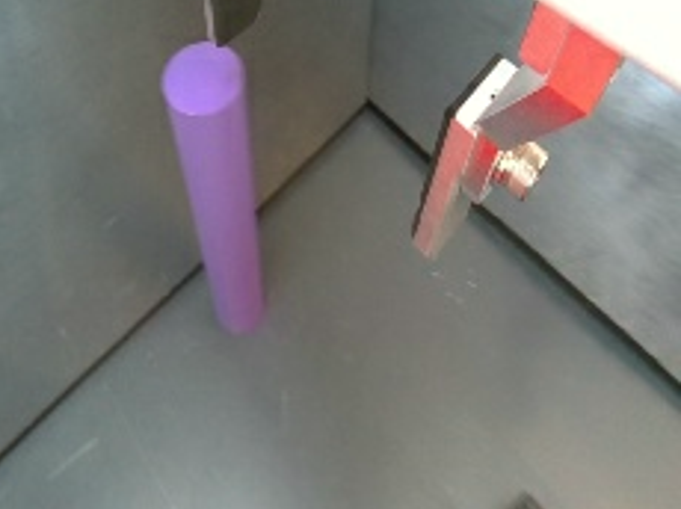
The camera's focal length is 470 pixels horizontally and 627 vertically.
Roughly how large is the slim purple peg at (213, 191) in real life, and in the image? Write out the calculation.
Real span ≈ 14.6 cm
Edges: (201, 46), (225, 326)
Span in pixels = √((225 − 201)² + (326 − 46)²) = 281 px
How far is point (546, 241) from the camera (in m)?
0.312
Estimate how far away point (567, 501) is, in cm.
25.6
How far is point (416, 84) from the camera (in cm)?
36.1
